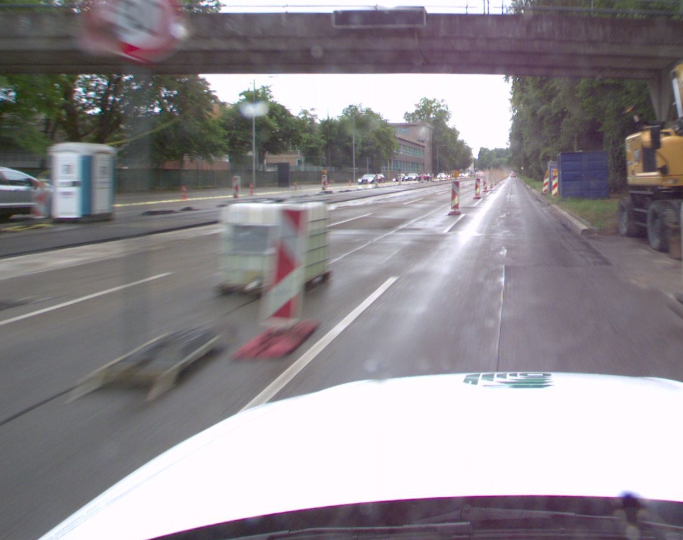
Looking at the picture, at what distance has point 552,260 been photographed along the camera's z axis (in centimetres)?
906

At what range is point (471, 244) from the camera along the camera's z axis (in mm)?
11715

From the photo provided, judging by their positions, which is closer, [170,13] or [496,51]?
[170,13]

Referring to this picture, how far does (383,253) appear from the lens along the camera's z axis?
10741mm

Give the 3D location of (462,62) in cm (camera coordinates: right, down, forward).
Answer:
(351, -596, 1495)

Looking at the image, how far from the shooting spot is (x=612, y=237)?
38.0 feet

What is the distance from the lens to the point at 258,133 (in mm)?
57247

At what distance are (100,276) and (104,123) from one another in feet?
112

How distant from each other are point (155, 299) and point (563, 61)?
11889mm

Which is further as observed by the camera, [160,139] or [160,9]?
[160,139]

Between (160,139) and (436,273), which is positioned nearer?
(436,273)

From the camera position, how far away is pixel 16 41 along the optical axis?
16.9 m

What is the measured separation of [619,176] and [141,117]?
34308 mm

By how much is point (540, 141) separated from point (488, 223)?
55163 mm

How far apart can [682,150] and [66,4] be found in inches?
375

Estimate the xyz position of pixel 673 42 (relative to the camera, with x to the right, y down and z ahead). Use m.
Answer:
(8.63, -5.76, 11.76)

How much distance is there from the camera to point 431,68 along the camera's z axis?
1584 cm

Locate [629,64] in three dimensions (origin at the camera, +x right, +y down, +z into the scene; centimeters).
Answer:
(811, -564, 1319)

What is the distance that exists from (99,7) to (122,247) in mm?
9649

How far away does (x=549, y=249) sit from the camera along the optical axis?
1036cm

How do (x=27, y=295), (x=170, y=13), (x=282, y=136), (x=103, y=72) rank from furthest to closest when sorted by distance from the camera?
(x=282, y=136), (x=103, y=72), (x=27, y=295), (x=170, y=13)

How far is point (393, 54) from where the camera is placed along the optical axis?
14567 mm

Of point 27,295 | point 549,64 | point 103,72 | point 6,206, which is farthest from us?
point 103,72
